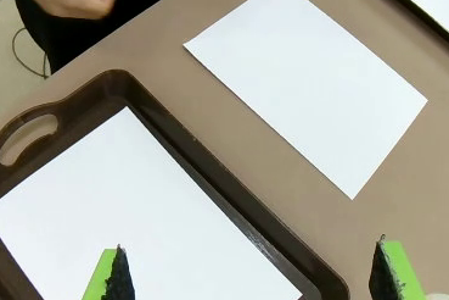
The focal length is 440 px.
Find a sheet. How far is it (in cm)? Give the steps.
Position in the image: (336, 103)
Edges: (235, 9), (390, 150)
Size in pixels = √((390 − 235)² + (150 − 9)²) = 210 px
Real size ≈ 29.3 cm
Depth = focal length × real size ÷ size in pixels = 440 × 29.3 ÷ 210 = 61.4 cm
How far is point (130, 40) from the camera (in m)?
0.57
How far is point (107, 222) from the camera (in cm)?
45.5
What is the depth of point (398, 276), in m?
0.11
